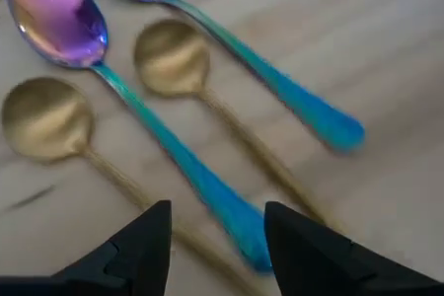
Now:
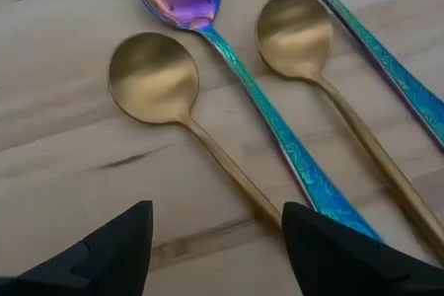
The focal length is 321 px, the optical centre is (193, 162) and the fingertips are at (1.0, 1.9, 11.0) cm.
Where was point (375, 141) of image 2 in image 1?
[255, 138]
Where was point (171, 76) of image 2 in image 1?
[62, 113]
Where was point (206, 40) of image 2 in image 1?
[98, 75]
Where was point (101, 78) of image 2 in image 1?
out of view
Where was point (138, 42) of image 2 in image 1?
[26, 88]
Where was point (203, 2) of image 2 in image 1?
[90, 40]
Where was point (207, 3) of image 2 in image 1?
[93, 40]
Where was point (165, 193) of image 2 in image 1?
[75, 220]
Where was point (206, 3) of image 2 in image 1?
[92, 40]
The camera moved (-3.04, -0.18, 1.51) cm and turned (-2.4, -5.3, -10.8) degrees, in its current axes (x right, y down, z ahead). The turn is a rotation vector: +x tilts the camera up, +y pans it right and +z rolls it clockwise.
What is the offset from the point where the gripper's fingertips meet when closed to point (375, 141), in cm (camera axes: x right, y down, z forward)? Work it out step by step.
Same point in image 1: (255, 138)
Lens distortion: small
Without the rotation = (255, 138) rotated by (2.4, 5.3, 10.8) degrees = (291, 139)
Shift in x = 291 - 375 = -84 px
Pixels from centre = 291 - 193 = 98 px
Depth = (focal length · move right - pixels from centre · move ahead) / shift = (321 · (-3.04) - 98 · 1.51) / (-84) = (-975.84 - 147.98) / (-84) = -1123.82 / (-84) = 13.4 cm
Right of the camera = (x - centre x) · depth / focal length = (375 - 193) · 13.4 / 321 = 7.6 cm
Down from the camera = (y - centre y) · depth / focal length = (141 - 162) · 13.4 / 321 = -0.9 cm
From the fingertips = (right, down, depth) - fingertips = (7.6, -0.9, 13.4) - (1.0, 1.9, 11.0) = (6.6, -2.8, 2.4) cm
Is that point where the fingertips would close? no
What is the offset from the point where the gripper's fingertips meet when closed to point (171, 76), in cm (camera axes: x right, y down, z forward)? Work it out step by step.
Same point in image 1: (62, 113)
Lens distortion: small
Without the rotation = (62, 113) rotated by (2.4, 5.3, 10.8) degrees = (107, 80)
Shift in x = 107 - 171 = -64 px
Pixels from centre = 107 - 193 = -86 px
Depth = (focal length · move right - pixels from centre · move ahead) / shift = (321 · (-3.04) - (-86) · 1.51) / (-64) = (-975.84 - (-129.86)) / (-64) = -845.98 / (-64) = 13.2 cm
Right of the camera = (x - centre x) · depth / focal length = (171 - 193) · 13.2 / 321 = -0.9 cm
Down from the camera = (y - centre y) · depth / focal length = (76 - 162) · 13.2 / 321 = -3.5 cm
From the fingertips = (right, down, depth) - fingertips = (-0.9, -3.5, 13.2) - (1.0, 1.9, 11.0) = (-1.9, -5.4, 2.2) cm
Is that point where the fingertips would close? no
